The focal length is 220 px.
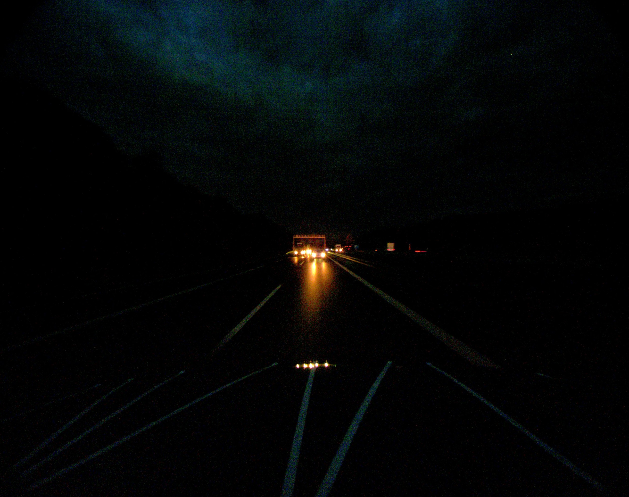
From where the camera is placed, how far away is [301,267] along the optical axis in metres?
19.4

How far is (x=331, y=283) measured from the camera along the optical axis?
33.4 ft

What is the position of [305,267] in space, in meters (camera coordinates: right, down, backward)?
(-0.92, 1.42, -19.35)

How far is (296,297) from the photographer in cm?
754

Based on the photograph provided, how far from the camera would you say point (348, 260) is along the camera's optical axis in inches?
960

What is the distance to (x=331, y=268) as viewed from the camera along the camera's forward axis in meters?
17.7

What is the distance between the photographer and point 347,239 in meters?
23.0

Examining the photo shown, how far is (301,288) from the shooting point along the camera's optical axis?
918cm

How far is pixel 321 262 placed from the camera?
2464cm

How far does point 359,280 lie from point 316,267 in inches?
349

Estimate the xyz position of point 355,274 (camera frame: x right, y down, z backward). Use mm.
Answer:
(2449, 1444, -13534)

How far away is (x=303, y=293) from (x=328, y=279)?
387cm

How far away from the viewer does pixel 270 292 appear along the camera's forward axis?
28.4 ft

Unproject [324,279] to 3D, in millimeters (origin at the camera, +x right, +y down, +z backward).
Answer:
(465, 1505, -11835)
